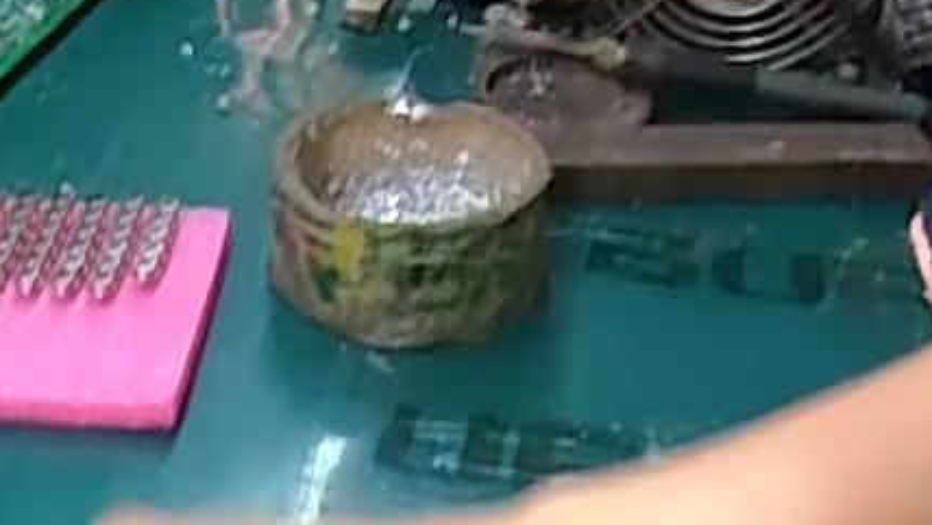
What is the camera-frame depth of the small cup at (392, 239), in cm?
44.3
